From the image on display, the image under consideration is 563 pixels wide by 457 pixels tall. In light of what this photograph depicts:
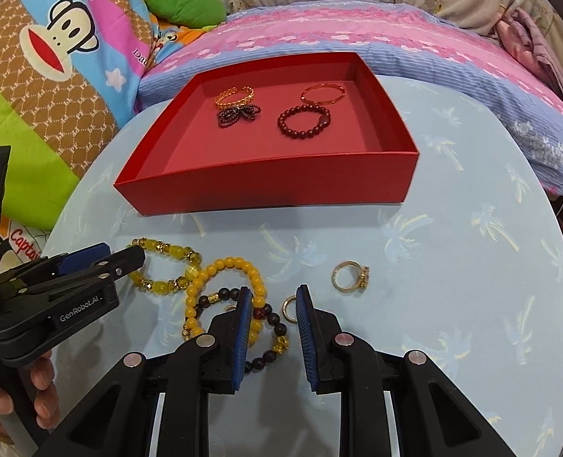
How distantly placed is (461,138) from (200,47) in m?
0.615

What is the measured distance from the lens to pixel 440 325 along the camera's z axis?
0.120 metres

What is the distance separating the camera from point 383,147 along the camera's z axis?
203 millimetres

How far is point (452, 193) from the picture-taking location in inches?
6.67

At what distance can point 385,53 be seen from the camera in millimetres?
302

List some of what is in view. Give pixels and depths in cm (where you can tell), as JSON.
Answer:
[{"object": "dark bead bracelet", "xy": [271, 339]}, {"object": "cartoon monkey blanket", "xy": [37, 70]}, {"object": "red tray", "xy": [264, 195], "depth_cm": 17.8}, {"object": "orange bead bracelet", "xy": [220, 263]}, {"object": "yellow glass bead bracelet", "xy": [166, 263]}, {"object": "gold ring", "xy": [350, 277]}]

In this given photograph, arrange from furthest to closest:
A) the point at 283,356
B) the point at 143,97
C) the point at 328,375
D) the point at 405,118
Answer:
the point at 143,97
the point at 405,118
the point at 283,356
the point at 328,375

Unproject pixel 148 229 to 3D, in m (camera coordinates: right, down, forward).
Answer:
(-0.125, 0.000, 0.205)

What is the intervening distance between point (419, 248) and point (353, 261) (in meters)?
0.051

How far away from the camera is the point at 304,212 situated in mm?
184

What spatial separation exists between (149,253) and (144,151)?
0.354 feet

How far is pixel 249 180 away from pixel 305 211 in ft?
0.162

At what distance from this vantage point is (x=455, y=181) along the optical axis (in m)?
0.176

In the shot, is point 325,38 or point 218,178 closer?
point 218,178

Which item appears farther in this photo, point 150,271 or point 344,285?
point 150,271

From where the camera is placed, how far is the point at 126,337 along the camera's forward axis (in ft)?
0.489

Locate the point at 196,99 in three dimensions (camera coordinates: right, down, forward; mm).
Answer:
(-124, -192, 306)

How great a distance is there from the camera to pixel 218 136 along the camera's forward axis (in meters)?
0.263
